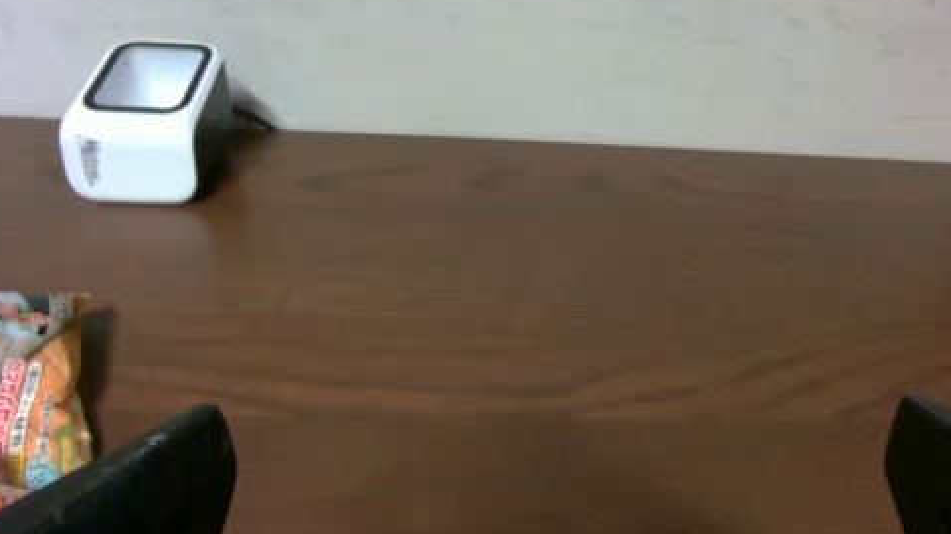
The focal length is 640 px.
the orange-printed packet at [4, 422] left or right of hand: left
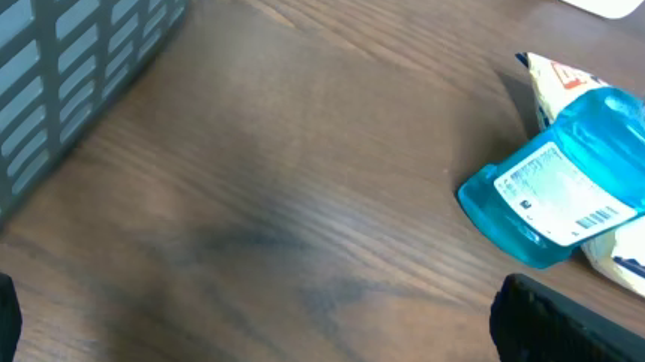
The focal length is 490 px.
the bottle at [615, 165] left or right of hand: right
